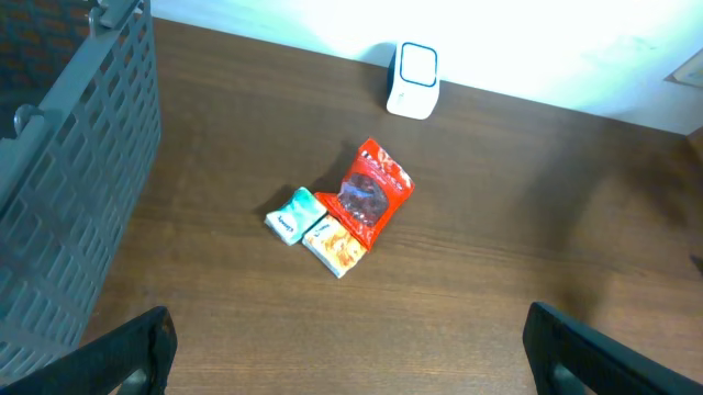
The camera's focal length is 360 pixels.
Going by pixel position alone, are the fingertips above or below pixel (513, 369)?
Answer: above
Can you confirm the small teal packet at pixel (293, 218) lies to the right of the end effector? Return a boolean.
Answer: false
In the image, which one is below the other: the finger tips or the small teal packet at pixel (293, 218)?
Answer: the finger tips
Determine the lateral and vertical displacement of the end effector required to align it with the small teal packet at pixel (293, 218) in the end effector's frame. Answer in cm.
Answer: left: 8.1 cm, then down: 16.8 cm
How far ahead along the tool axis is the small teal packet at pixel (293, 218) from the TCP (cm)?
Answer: 35.4 cm
